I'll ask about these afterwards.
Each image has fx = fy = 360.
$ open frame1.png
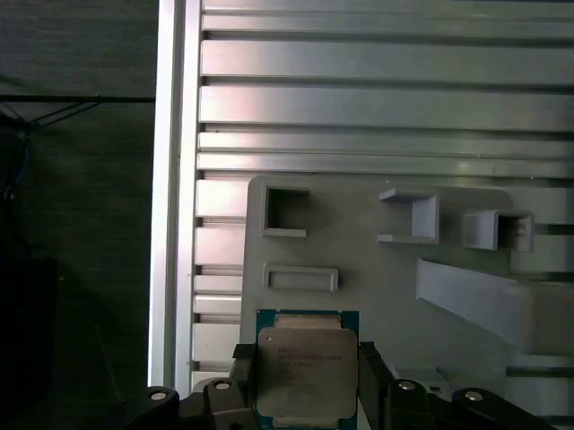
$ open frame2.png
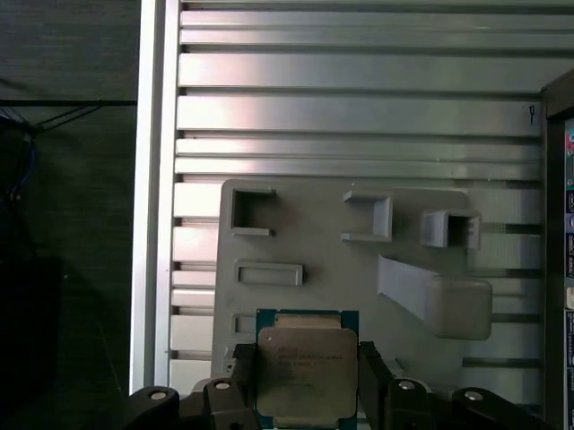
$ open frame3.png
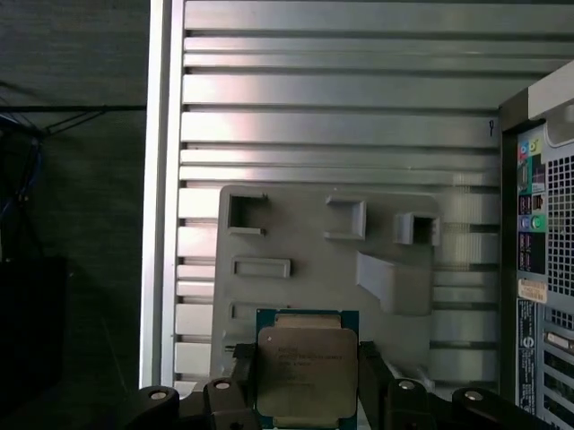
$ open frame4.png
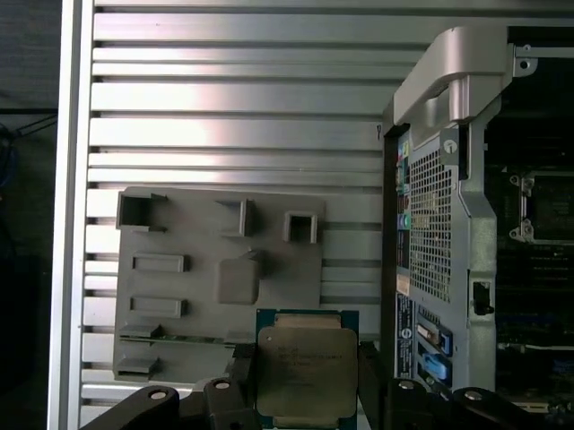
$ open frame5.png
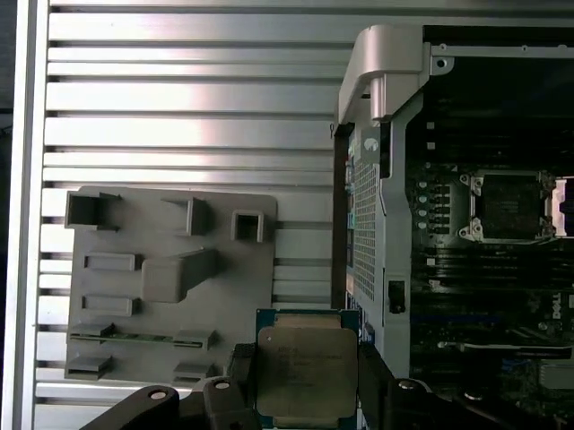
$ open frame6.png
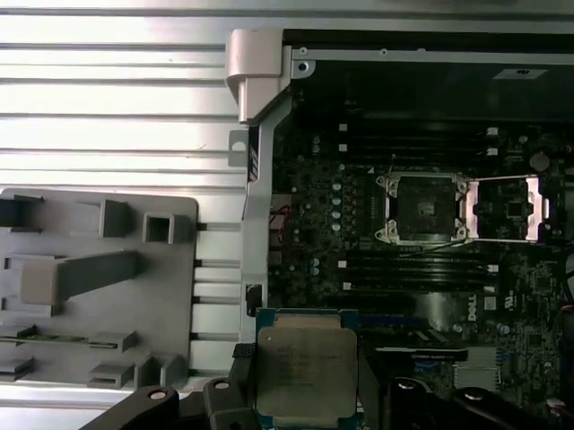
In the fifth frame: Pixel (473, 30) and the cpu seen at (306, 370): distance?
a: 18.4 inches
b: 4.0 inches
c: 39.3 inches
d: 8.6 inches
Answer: d
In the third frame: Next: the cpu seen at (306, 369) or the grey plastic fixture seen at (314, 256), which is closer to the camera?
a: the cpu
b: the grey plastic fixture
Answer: a
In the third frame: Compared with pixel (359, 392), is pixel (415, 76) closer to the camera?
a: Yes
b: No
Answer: b
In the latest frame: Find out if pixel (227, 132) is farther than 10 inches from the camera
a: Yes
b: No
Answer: a
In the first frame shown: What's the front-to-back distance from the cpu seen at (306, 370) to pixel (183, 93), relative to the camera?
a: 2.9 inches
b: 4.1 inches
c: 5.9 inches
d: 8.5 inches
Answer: c
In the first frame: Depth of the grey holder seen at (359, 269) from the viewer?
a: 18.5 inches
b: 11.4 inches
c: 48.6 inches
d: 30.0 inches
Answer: b
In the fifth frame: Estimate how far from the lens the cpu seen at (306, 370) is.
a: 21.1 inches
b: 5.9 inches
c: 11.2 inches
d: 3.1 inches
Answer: b
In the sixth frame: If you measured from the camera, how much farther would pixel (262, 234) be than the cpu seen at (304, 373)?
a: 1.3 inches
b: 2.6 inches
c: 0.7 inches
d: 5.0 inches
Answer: b
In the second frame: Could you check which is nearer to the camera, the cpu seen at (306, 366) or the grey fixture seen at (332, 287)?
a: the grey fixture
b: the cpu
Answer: b
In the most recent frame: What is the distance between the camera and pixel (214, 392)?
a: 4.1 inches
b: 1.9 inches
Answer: a
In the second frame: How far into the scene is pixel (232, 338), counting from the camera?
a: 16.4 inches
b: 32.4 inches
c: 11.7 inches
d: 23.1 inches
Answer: c
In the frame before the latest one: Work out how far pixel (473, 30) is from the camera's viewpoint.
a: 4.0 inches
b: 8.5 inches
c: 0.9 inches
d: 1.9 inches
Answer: b
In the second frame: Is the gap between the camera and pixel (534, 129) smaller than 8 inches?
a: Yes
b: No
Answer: b
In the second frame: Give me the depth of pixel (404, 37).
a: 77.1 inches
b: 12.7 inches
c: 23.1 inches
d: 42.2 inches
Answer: b
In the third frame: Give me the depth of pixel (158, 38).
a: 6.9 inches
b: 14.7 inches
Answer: b
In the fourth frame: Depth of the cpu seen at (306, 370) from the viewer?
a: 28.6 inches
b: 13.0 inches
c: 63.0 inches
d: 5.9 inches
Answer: d
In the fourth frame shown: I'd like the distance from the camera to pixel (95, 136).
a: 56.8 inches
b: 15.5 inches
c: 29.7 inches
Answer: b
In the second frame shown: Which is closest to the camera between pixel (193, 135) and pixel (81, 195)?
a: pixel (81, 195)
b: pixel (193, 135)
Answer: b
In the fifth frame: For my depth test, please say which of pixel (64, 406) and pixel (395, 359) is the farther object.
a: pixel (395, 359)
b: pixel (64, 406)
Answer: b
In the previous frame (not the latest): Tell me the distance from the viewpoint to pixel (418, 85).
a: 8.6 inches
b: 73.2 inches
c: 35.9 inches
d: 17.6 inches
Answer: a
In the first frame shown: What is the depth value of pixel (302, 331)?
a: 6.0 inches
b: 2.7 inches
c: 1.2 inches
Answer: a
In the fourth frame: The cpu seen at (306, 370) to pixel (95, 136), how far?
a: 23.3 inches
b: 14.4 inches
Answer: b
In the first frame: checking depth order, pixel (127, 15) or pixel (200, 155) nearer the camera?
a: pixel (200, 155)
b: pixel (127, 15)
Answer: a
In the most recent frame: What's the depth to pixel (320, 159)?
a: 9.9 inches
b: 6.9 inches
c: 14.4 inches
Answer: c
